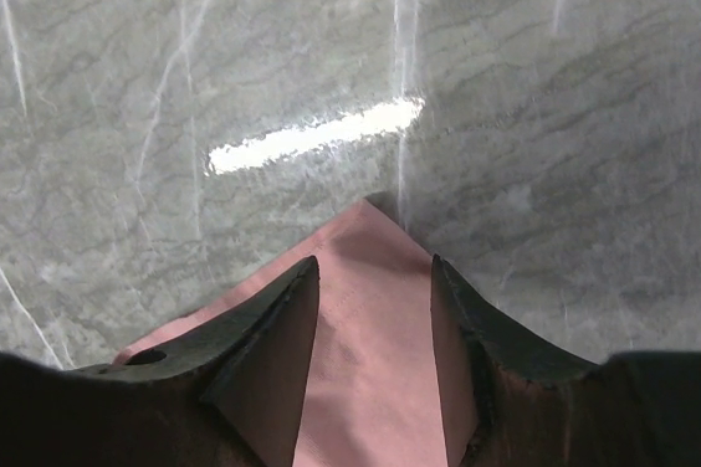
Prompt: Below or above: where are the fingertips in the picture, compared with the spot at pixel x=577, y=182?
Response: below

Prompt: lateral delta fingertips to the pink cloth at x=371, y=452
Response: 2 mm left

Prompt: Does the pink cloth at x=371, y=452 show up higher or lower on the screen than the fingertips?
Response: lower

